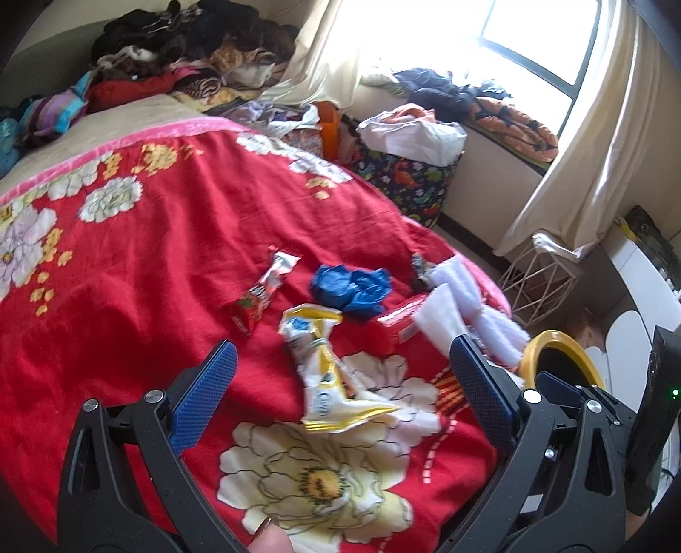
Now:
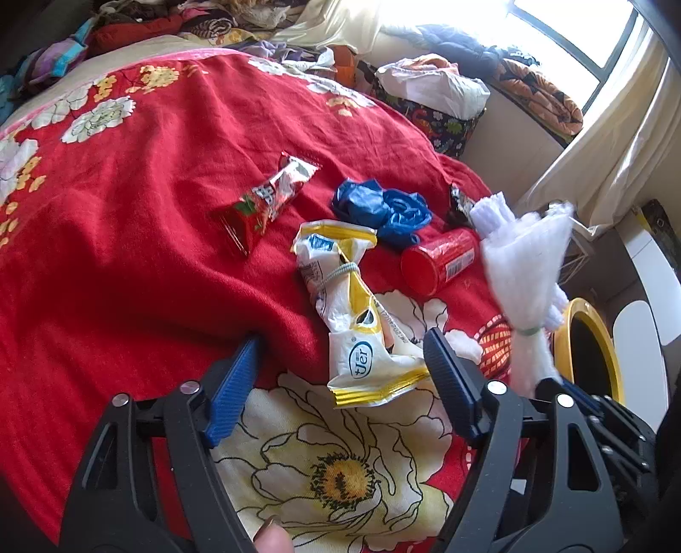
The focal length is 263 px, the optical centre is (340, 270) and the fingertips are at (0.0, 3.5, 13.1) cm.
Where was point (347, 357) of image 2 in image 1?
[314, 402]
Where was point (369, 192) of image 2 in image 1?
[338, 277]
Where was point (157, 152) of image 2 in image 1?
[172, 250]
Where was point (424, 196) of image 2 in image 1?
[389, 268]
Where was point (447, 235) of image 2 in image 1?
[407, 302]
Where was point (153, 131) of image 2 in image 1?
[164, 226]
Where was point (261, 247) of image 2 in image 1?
[259, 328]
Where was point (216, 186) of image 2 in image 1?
[222, 281]
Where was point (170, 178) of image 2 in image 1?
[186, 272]
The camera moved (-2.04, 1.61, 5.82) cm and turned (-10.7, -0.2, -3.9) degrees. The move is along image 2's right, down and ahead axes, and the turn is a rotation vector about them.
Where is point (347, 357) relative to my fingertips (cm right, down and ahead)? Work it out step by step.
Same point in image 1: (314, 402)
Lens distortion: too large to triangulate
Depth by eye ≈ 9.0 cm
Right of the camera = (x − centre x) × depth / focal length = (347 − 340) × 9.0 / 263 = 0.2 cm
Down from the camera = (y − centre y) × depth / focal length = (357 − 270) × 9.0 / 263 = 3.0 cm
From the fingertips = (right, down, depth) − fingertips = (0.2, 3.0, 9.0) − (0.0, 3.5, 13.1) = (0.2, -0.5, -4.1) cm
Is that point where the fingertips would close? maybe
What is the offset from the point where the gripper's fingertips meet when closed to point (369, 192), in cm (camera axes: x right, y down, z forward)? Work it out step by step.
Same point in image 1: (338, 277)
Lens distortion: too large to triangulate
Depth by eye ≈ 17.9 cm
Right of the camera ≈ 2.0 cm
Down from the camera ≈ -5.5 cm
From the fingertips = (right, down, depth) − fingertips = (2.0, -5.5, 17.9) − (0.0, 3.5, 13.1) = (2.0, -9.0, 4.8) cm
Is that point where the fingertips would close? no
